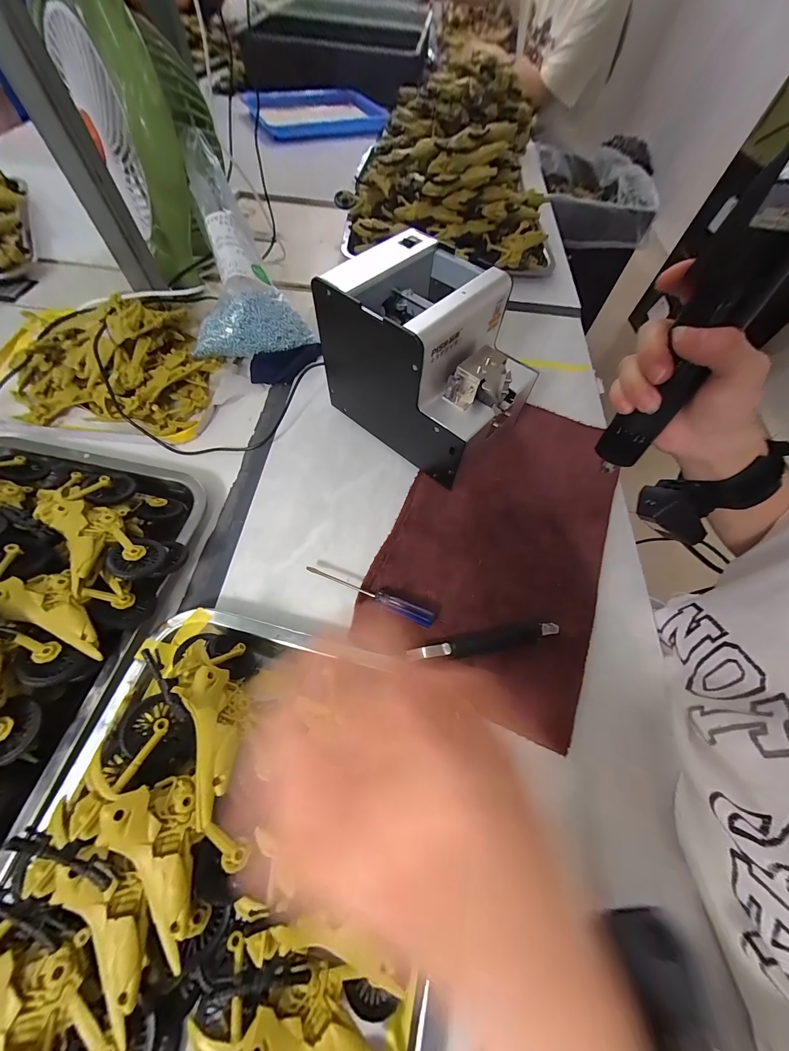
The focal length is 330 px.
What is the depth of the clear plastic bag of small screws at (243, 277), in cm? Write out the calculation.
Opposite edges: (195, 128), (210, 357)
True size across the line of sight ≈ 27.5 cm
Size in pixels = √((210 − 195)² + (357 − 128)²) = 229 px
Depth = focal length × true size / size in pixels = 330 × 27.5 / 229 = 39.6 cm
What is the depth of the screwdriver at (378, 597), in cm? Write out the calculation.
Opposite edges: (309, 566), (432, 624)
True size across the line of sight ≈ 12.1 cm
Size in pixels = √((432 − 309)² + (624 − 566)²) = 136 px
Depth = focal length × true size / size in pixels = 330 × 12.1 / 136 = 29.4 cm
